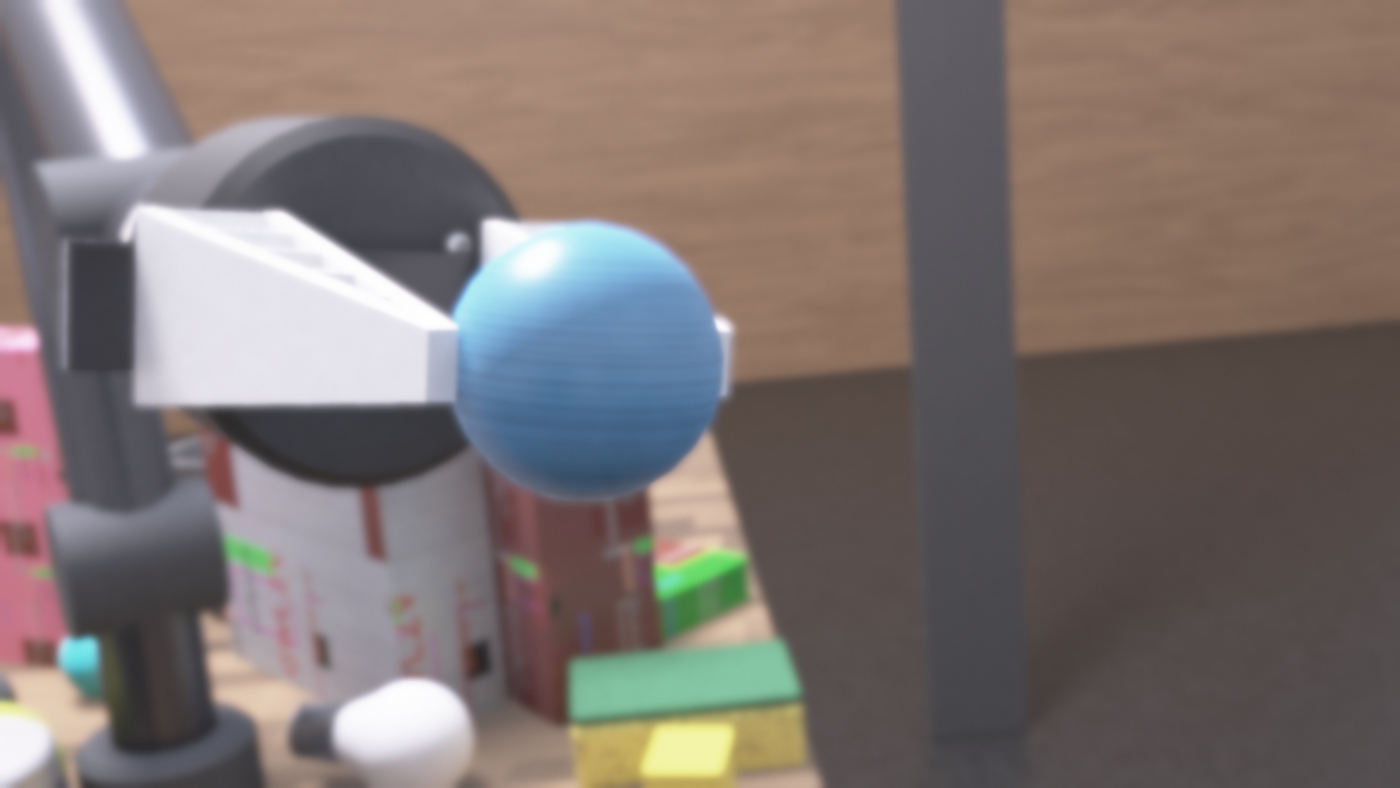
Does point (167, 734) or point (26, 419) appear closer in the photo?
point (167, 734)

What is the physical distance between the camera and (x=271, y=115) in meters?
4.08

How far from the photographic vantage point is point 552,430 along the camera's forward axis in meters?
0.22

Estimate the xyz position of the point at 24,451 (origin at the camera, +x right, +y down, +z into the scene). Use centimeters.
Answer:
(-34.9, 3.0, 84.8)

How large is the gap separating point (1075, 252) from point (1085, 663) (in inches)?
84.41

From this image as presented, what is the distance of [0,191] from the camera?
4.07 m

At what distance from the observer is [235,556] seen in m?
0.85

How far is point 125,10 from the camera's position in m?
0.57

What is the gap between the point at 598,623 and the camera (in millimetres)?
763

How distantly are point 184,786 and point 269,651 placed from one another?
174 millimetres

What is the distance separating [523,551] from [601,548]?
3.6cm

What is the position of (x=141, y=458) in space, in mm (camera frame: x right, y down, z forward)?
(-227, 26, 667)

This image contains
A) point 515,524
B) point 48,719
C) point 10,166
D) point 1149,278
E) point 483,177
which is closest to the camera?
point 483,177

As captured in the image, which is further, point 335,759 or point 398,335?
point 335,759

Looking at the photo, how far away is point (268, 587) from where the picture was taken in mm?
826

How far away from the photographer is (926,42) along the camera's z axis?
6.483 ft

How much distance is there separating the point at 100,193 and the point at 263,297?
0.712 feet

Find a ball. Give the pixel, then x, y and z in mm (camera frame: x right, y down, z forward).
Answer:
(586, 364), at (-15, -4, 217)
